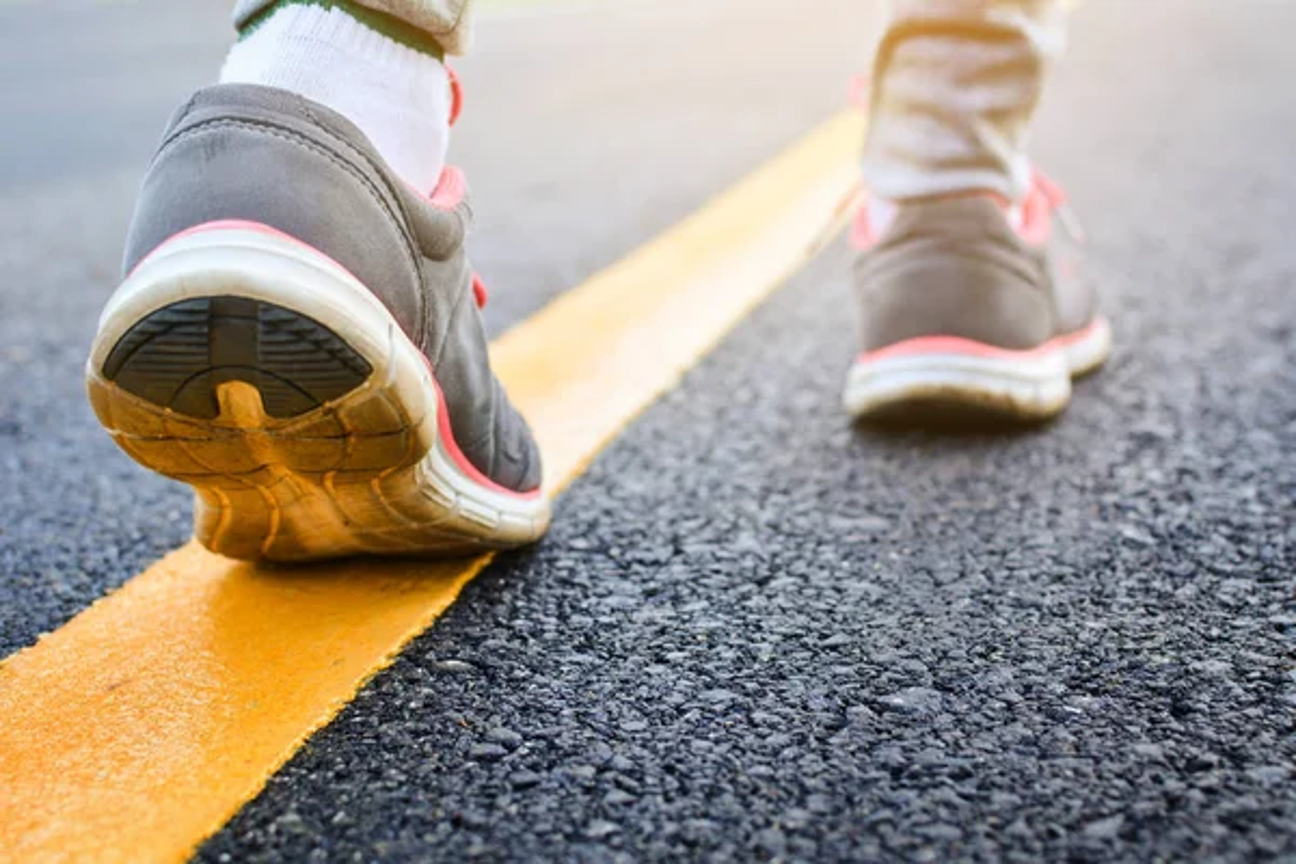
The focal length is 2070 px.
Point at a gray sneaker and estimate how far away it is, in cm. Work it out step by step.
Location: (307, 344)
Endpoints: (173, 119), (441, 551)
Span in pixels = √((441 - 173)² + (551 - 119)²) = 508 px
Physical span ≈ 14.6 cm
Depth = focal length × physical span / span in pixels = 2070 × 14.6 / 508 = 59.5 cm
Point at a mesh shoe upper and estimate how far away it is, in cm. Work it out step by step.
Location: (346, 227)
Endpoints: (191, 102), (536, 452)
Span in pixels = √((536 - 191)² + (452 - 102)²) = 491 px
Physical span ≈ 14.4 cm
Depth = focal length × physical span / span in pixels = 2070 × 14.4 / 491 = 60.7 cm
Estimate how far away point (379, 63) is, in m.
0.641
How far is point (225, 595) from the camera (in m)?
0.684
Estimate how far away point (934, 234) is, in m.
0.827
